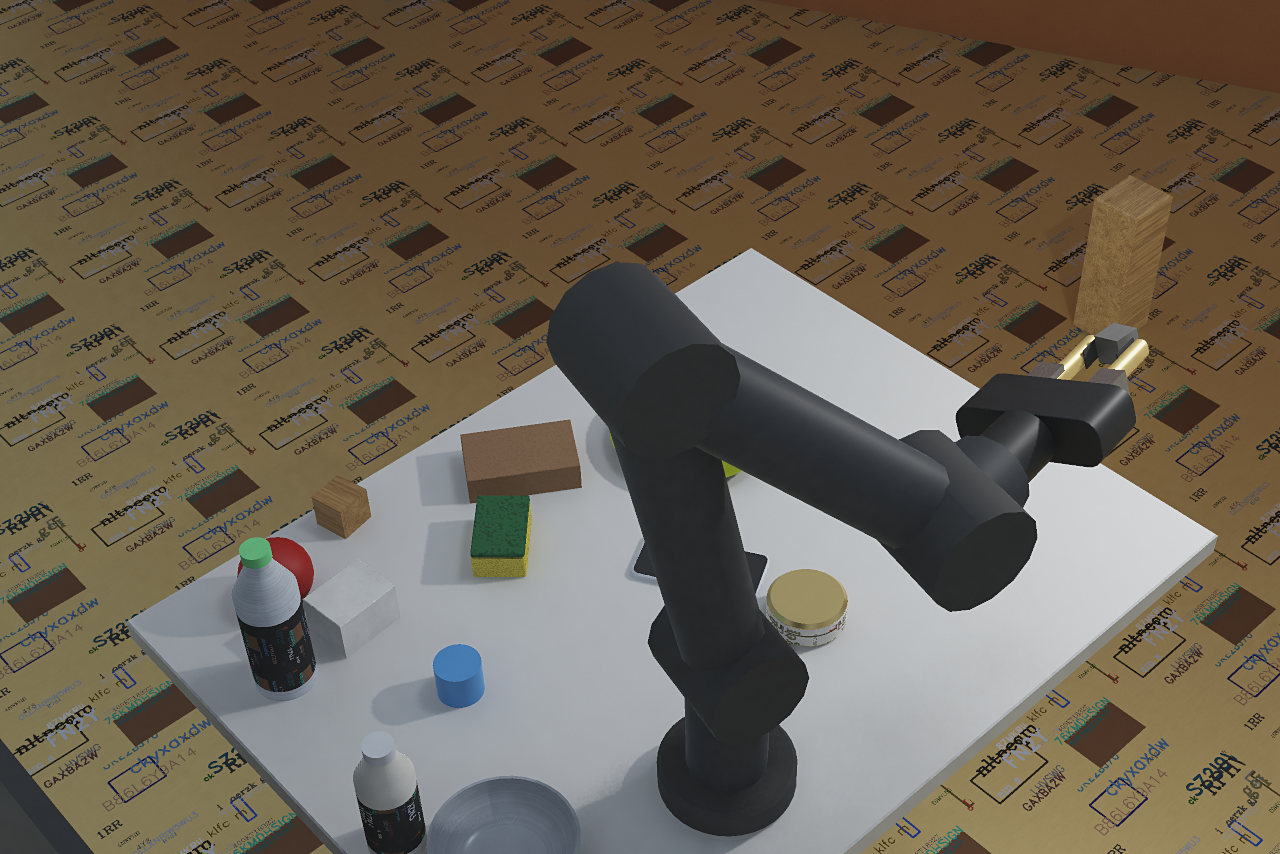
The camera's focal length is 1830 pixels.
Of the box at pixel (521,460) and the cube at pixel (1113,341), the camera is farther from the box.
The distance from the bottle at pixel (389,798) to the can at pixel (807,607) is 0.49 m.
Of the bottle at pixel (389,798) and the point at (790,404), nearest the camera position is the point at (790,404).
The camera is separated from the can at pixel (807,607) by 1.91 m.
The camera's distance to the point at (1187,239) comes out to 3.70 m.
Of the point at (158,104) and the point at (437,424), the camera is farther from the point at (158,104).
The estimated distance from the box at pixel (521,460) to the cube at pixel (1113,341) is 0.71 m.
